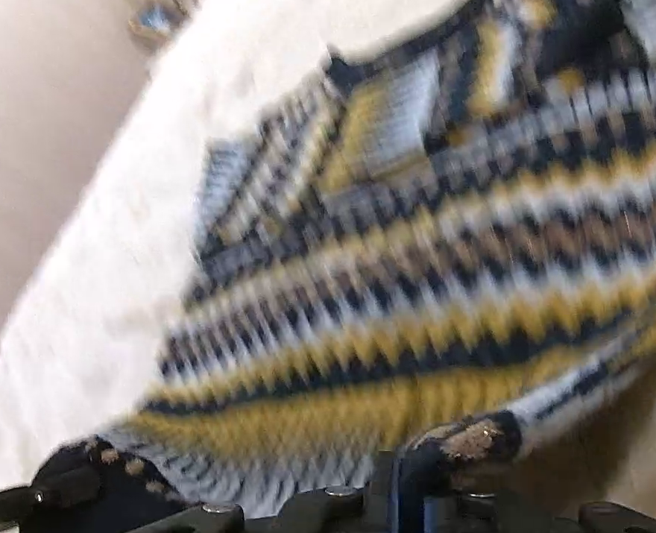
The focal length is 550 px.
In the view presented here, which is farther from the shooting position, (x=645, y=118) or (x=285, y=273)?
(x=285, y=273)

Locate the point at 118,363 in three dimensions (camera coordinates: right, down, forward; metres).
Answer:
(-0.208, 0.089, 0.515)

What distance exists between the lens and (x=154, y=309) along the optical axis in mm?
508

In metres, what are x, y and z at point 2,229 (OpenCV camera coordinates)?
(-1.022, -0.147, 1.525)

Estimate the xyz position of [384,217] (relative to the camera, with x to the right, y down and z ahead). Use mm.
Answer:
(33, -30, 334)

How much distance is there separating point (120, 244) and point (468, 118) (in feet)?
1.709

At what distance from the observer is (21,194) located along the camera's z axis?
1.589 meters

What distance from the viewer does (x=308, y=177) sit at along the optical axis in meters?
0.427

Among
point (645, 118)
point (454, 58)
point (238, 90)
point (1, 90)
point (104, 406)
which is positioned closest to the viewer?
point (645, 118)

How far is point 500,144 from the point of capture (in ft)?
0.961

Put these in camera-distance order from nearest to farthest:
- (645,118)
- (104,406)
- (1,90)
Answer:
(645,118)
(104,406)
(1,90)

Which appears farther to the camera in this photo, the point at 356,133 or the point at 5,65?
the point at 5,65

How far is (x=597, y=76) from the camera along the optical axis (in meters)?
0.266

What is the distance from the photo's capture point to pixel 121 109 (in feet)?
6.120

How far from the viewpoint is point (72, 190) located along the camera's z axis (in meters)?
1.718

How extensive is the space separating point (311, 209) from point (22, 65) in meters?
1.750

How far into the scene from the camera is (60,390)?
0.598 meters

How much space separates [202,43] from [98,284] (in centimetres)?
52.5

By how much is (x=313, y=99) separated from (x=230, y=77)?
28.9cm

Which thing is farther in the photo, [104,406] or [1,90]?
[1,90]

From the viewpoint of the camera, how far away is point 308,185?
16.55 inches

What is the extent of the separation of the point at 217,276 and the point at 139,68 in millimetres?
1765

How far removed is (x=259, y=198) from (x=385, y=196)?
154 mm
